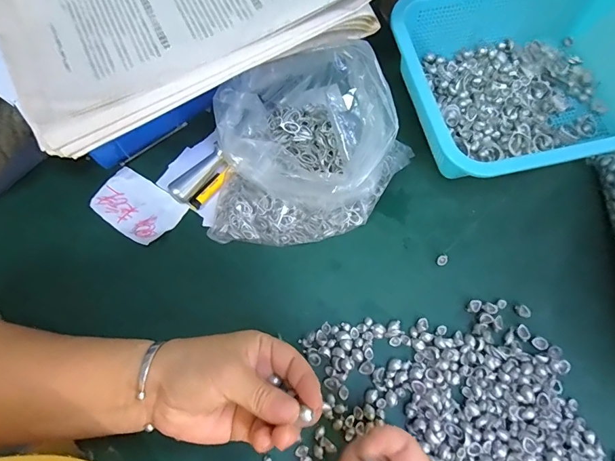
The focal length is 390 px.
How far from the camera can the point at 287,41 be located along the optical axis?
29.1 centimetres

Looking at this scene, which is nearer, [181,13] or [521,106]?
[181,13]

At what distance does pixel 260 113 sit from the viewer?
0.35 m

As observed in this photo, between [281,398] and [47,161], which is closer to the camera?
[281,398]

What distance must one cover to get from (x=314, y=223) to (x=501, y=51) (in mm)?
289

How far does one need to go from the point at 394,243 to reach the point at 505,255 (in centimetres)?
10.5

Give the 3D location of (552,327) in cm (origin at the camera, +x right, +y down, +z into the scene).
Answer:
(22.1, 8.7, 34.7)

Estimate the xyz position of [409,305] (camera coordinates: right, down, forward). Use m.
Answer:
(0.091, 0.067, 0.346)

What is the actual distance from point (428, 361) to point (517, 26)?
36.6 cm

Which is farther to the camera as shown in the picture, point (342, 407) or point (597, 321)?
point (597, 321)

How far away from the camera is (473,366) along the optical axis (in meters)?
0.33

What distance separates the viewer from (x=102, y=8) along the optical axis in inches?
11.54

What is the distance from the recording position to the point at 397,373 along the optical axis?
32.3 cm

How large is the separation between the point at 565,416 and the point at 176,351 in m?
0.32

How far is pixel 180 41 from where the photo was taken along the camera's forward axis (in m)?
0.29

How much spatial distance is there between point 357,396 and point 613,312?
25.5cm

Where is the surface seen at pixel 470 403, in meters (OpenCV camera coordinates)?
(0.135, 0.143, 0.318)

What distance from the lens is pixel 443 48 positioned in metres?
0.41

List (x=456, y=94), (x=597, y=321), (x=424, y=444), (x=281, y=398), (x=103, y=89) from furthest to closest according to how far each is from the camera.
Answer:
(x=456, y=94) > (x=597, y=321) > (x=424, y=444) > (x=103, y=89) > (x=281, y=398)

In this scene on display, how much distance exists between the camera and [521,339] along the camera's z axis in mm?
340

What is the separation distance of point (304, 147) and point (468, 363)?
0.23 m

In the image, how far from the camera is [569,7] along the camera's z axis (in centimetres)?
40.9

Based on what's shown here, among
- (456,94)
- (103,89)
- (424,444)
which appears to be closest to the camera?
(103,89)
